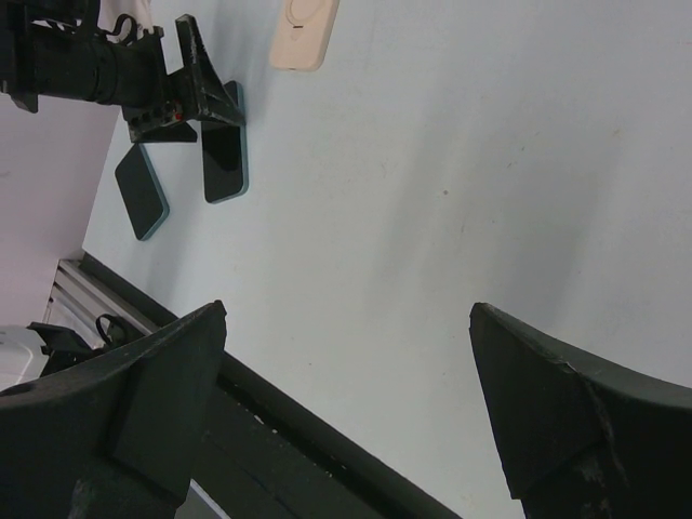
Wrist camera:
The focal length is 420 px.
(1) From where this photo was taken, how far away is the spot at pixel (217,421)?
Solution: Around 0.491m.
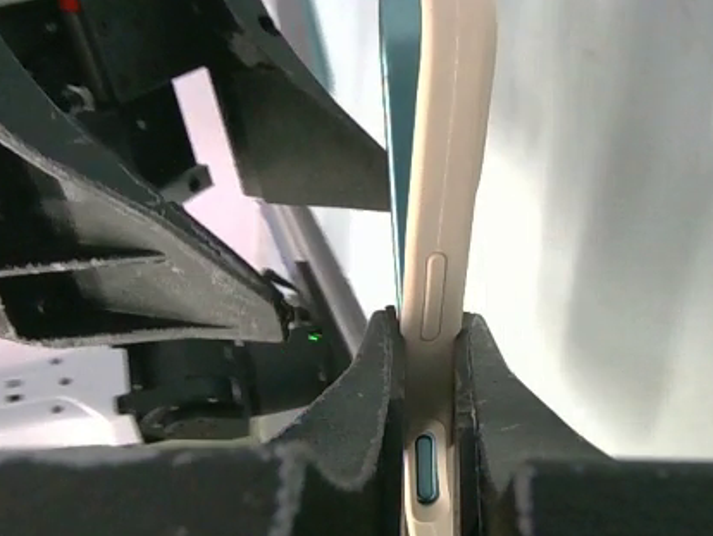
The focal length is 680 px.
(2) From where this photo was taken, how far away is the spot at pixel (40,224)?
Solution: Around 0.194m.
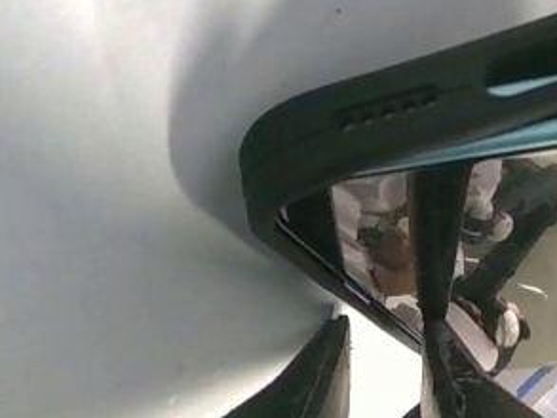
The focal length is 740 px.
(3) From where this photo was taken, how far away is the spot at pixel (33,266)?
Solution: Around 0.083m.
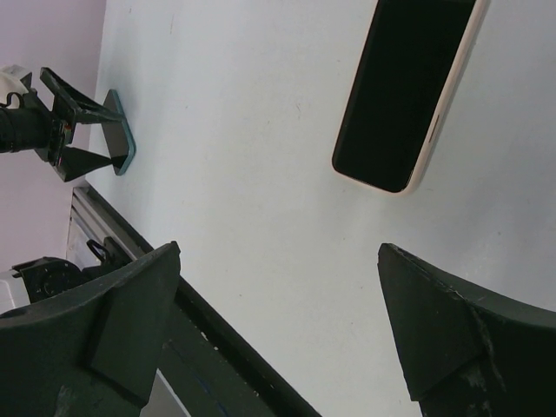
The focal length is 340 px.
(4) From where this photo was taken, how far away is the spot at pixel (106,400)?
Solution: Around 0.087m.
